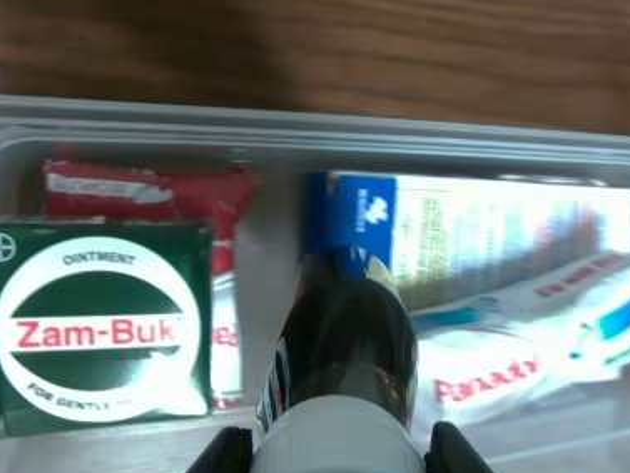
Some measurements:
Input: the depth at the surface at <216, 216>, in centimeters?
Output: around 18.8 centimeters
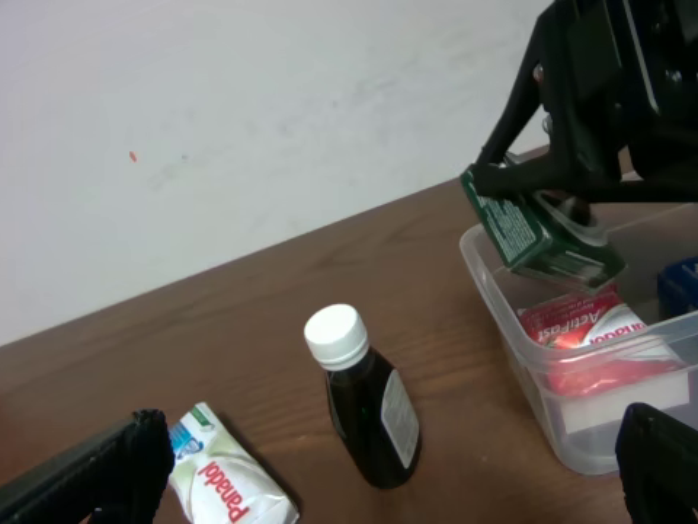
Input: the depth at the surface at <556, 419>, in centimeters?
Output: around 22.0 centimeters
